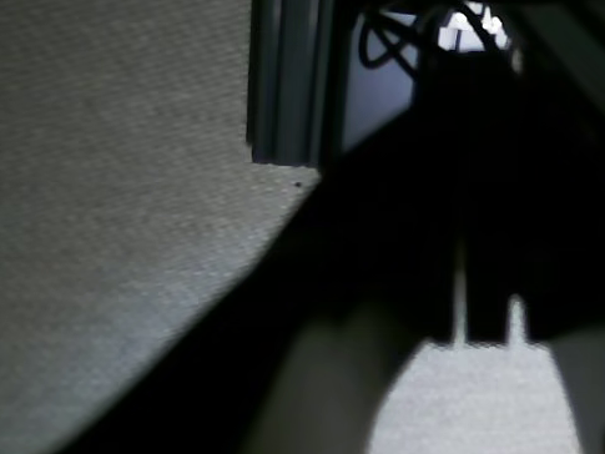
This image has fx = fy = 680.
**Question:** Please tell me the depth of the point at (39, 109) as seen from the camera. (Unit: centimetres) Round it. Digits only.
**Answer:** 67

**Question:** How far from the camera would you say the point at (432, 442) is (centimetres)? Round it. Digits only.
**Answer:** 92

**Question:** farther from camera: the point at (217, 263) than the point at (333, 134)? (Y/N)
**Answer:** Y

**Question:** I want to know how far the point at (167, 306) is from the camera. (Unit: centimetres) Round it. Digits only.
**Answer:** 80

